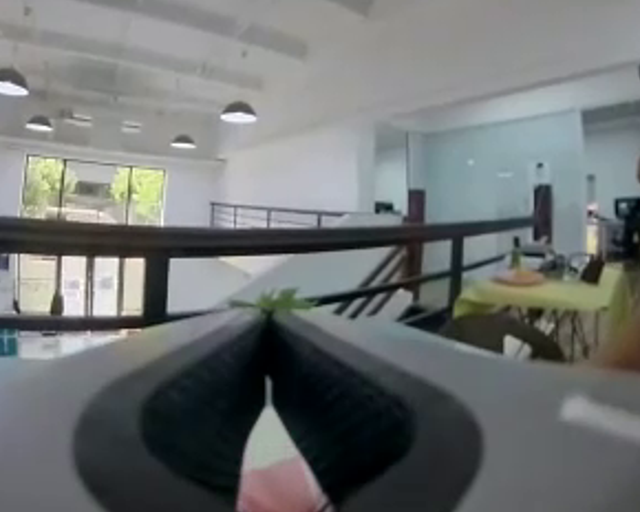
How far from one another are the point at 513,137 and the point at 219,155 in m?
5.248

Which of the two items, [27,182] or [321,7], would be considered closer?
[321,7]

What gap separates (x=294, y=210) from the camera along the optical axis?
16.644ft

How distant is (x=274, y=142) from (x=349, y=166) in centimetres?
174.0

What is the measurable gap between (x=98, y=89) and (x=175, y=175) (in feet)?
7.085

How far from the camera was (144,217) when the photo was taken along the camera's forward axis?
5677 millimetres

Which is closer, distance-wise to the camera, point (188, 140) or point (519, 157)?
point (519, 157)

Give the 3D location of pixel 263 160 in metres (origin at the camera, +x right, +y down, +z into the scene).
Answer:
(-0.982, -1.678, 5.704)

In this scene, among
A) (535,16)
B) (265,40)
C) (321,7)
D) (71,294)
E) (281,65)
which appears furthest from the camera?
(71,294)

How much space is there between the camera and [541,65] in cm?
250.5

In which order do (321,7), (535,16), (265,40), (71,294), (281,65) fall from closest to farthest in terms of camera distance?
1. (535,16)
2. (321,7)
3. (265,40)
4. (281,65)
5. (71,294)

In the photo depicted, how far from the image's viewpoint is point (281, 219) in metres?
5.325

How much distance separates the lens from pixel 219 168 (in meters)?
6.130

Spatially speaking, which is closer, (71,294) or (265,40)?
(265,40)

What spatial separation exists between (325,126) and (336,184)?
0.885 m

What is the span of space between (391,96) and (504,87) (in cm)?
138.0

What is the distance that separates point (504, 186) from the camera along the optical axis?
182.54 inches

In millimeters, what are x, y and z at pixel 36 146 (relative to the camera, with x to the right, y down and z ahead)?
(-5100, -1641, 4486)

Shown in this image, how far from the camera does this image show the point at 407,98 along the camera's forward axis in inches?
142.31

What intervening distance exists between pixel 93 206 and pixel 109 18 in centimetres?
344.4

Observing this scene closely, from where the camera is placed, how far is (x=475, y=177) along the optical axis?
193.01 inches

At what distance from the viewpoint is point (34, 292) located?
18.827ft

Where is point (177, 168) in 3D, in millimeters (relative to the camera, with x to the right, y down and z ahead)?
(-2628, -1522, 5662)
